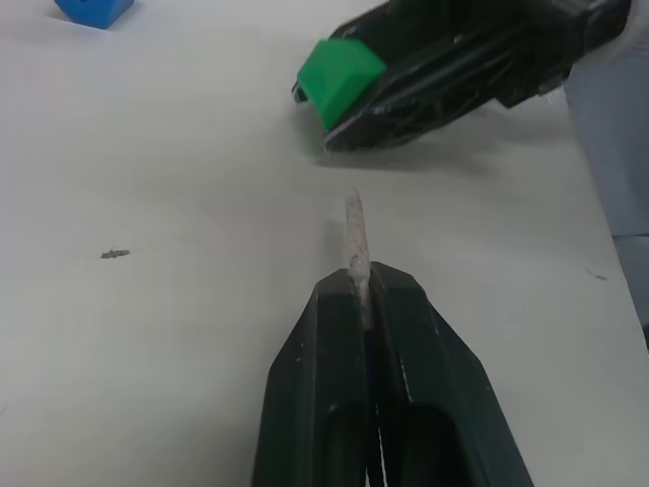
Please work out how wide the green block is.
A) 5.9 cm B) 2.9 cm
B) 2.9 cm
